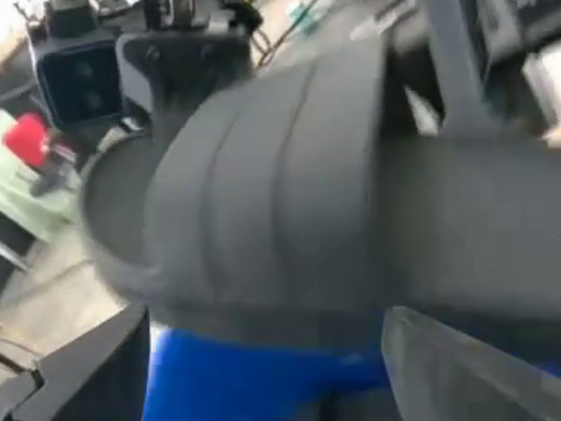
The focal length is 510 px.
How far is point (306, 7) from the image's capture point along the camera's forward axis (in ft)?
3.914

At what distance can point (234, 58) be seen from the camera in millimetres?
222

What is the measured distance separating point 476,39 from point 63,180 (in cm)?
486.3

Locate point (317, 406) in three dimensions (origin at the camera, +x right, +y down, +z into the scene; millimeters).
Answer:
(38, 207, 531)

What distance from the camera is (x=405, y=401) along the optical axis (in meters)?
0.097

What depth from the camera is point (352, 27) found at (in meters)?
0.963

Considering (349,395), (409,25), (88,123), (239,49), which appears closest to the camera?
(239,49)

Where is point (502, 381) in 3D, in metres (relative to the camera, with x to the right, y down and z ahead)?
(0.031, 0.024, 0.073)

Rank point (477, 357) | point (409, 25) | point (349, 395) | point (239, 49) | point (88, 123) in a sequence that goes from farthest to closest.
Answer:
point (409, 25) → point (349, 395) → point (88, 123) → point (239, 49) → point (477, 357)

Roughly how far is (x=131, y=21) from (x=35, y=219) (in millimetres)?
5384

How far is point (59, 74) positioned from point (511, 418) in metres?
0.245

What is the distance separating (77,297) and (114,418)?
402.8 centimetres

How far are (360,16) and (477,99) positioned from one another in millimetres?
505

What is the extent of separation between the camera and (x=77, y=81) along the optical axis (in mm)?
250

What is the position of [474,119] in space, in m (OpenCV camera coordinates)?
(0.194, -0.091, 0.541)

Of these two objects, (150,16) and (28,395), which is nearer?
(28,395)

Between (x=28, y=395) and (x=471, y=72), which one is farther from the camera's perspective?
(x=471, y=72)

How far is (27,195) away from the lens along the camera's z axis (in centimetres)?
495.9

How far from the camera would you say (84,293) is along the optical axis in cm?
369.0

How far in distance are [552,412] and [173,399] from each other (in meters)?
0.508

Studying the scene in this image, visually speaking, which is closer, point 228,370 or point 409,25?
point 228,370

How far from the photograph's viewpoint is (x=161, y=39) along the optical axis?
21.2 centimetres

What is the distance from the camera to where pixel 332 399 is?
534mm
